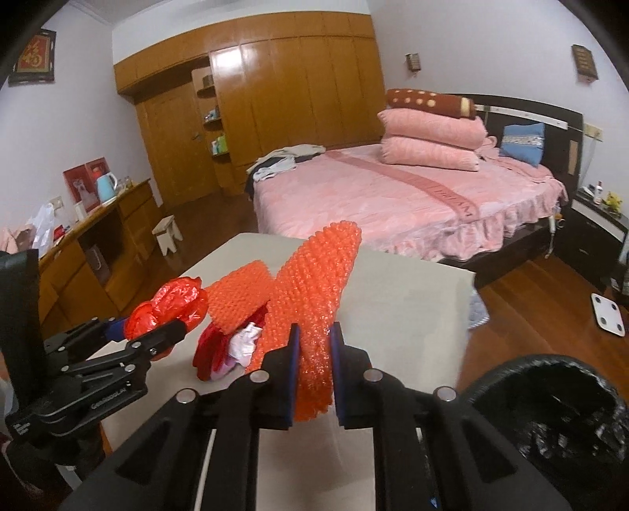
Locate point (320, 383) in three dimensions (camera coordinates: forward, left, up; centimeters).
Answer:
(9.7, -0.2, -5.0)

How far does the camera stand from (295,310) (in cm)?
13.1

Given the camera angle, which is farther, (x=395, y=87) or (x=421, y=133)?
(x=395, y=87)

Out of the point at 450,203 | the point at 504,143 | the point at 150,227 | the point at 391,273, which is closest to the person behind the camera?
the point at 391,273

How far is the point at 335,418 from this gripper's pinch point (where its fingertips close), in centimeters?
16.1

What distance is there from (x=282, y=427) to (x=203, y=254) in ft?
6.42

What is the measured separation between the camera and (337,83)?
100.35 inches

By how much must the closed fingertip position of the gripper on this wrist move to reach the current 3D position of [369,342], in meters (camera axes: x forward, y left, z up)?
(0.176, -0.072, -0.063)

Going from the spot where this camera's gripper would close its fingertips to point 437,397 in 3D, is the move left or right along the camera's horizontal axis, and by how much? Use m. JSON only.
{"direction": "right", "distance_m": 0.038}

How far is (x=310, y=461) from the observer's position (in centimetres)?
18.8

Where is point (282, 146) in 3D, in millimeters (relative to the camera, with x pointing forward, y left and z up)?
(2863, 416, 1592)

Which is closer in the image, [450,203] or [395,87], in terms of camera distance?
[450,203]

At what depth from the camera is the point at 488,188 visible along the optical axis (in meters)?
0.86

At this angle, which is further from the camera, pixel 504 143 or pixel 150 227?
pixel 150 227

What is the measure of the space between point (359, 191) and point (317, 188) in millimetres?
200

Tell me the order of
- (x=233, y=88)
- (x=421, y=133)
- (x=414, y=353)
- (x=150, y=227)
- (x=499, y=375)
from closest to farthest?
(x=499, y=375)
(x=414, y=353)
(x=421, y=133)
(x=150, y=227)
(x=233, y=88)

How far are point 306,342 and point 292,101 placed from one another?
3289mm

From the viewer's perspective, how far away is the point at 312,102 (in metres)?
2.63

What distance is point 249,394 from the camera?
0.221 ft

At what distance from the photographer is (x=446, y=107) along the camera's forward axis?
92.8cm

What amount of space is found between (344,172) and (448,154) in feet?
1.95

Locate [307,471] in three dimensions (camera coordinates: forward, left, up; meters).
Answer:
(0.178, 0.007, -0.203)

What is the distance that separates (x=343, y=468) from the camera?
177mm

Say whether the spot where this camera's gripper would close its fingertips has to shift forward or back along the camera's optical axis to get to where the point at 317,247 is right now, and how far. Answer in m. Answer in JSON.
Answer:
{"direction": "forward", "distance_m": 0.041}

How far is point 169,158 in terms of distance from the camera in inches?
113.34

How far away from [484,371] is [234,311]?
0.86m

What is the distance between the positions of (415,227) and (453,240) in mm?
195
